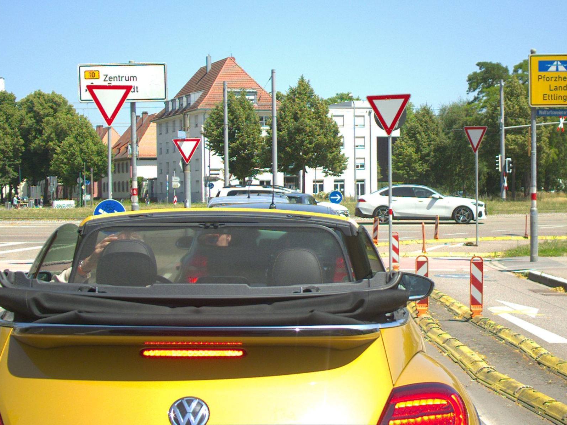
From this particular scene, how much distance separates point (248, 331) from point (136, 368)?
1.25ft

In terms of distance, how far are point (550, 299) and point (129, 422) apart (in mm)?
15098

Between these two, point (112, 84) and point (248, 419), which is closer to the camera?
point (248, 419)

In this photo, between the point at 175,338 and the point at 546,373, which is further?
the point at 546,373

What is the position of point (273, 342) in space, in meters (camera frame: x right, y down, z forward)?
(-0.03, 0.38, 3.61)

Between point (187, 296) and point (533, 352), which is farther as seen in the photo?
point (533, 352)

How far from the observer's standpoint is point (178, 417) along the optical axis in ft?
11.0

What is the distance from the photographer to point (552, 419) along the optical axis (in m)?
8.13

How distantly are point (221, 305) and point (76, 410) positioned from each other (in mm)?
631

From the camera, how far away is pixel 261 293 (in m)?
4.63

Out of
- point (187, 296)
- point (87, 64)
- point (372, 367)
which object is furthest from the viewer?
point (87, 64)

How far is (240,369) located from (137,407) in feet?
1.03

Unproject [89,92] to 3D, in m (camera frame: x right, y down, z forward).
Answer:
(-4.00, -2.46, 24.98)

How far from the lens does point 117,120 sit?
2128 cm

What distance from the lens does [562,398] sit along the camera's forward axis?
912 cm

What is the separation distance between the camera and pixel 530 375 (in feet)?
34.0

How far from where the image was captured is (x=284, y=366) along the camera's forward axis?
3.46 metres

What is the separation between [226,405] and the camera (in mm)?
3373

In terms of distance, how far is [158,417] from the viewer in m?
3.32

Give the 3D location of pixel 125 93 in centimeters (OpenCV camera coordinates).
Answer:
(-276, -208, 2125)

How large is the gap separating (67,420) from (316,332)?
78 cm

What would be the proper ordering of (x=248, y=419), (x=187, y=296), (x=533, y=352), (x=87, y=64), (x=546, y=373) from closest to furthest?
(x=248, y=419) < (x=187, y=296) < (x=546, y=373) < (x=533, y=352) < (x=87, y=64)

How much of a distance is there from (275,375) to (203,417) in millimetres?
246
